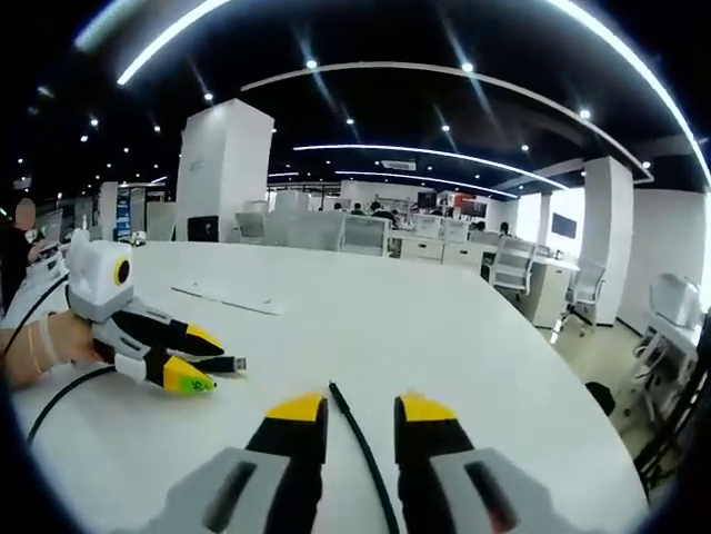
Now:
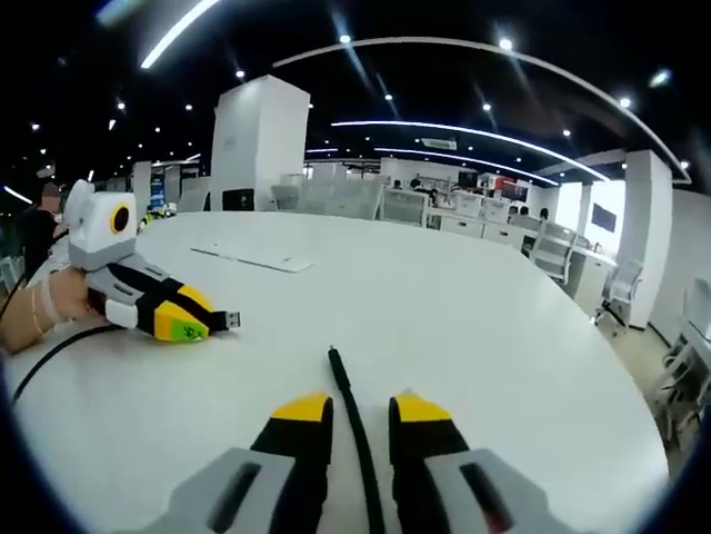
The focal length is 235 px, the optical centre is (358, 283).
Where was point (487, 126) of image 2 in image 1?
[446, 146]
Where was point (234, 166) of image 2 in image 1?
[199, 191]
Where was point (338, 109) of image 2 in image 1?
[300, 133]
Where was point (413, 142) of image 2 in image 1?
[373, 165]
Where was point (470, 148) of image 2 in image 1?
[429, 168]
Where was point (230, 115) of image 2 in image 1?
[197, 138]
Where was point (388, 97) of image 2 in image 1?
[349, 121]
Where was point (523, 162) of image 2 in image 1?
[482, 179]
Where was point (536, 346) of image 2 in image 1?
[491, 364]
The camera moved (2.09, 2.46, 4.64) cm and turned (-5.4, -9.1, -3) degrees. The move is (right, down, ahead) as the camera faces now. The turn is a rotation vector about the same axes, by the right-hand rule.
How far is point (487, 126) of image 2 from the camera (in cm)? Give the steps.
In image 1: (446, 146)
Lens distortion: too large to triangulate
Depth ≈ 344.7 cm
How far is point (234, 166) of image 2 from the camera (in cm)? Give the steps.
In image 1: (199, 191)
Lens distortion: too large to triangulate
Depth ≈ 256.1 cm
